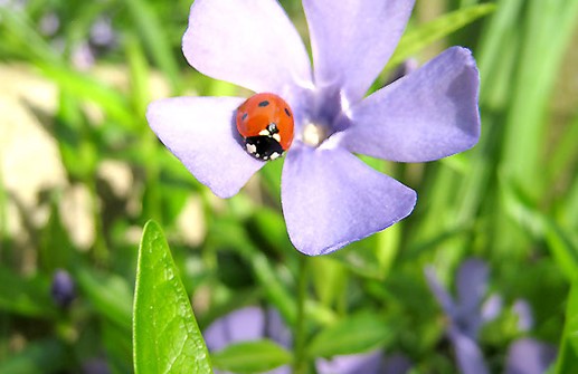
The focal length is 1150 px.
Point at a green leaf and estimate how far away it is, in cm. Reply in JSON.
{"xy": [350, 336], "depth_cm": 17.2}
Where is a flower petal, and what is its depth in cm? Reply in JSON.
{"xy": [420, 113], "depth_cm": 13.1}
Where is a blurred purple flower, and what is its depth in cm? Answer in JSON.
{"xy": [63, 288], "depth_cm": 20.5}
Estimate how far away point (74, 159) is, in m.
0.234
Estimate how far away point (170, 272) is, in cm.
12.4
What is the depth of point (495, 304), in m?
0.209
